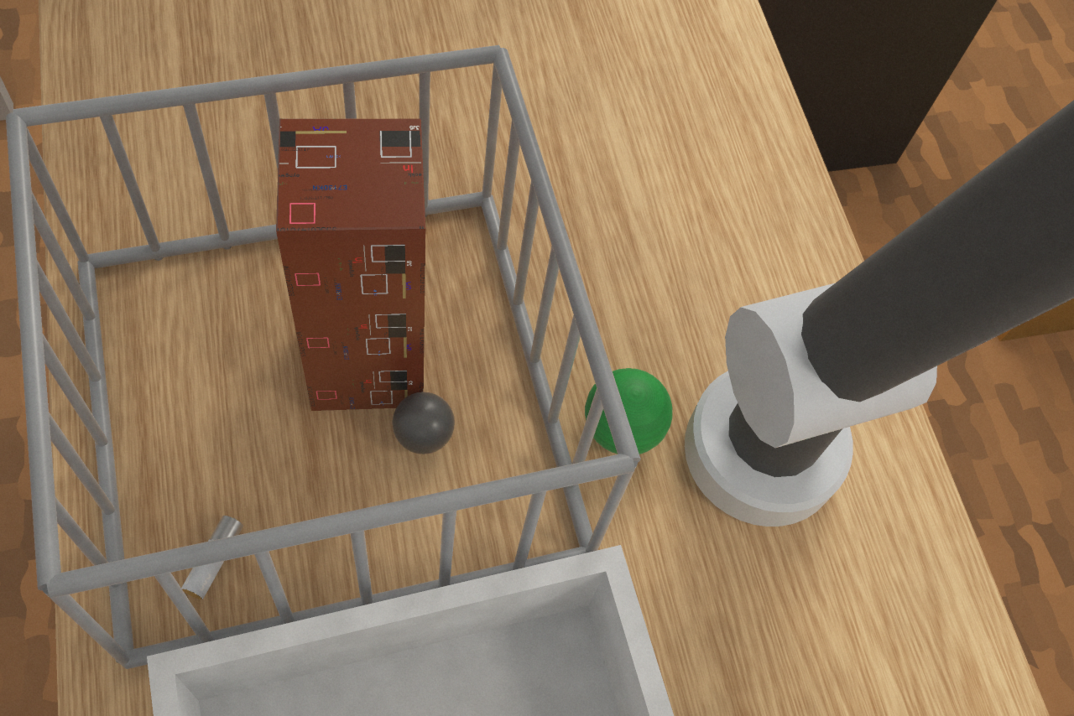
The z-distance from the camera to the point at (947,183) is 79.2 inches.
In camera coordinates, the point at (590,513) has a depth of 28.3 inches.
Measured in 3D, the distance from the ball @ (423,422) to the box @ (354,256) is 6.1 inches.
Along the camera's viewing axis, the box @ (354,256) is 22.6 inches out.
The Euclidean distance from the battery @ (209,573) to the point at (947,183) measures 66.8 inches.
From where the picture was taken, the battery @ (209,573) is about 26.2 inches away.
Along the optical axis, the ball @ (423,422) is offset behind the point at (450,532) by 4.5 inches.
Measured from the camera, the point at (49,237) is 25.6 inches away.
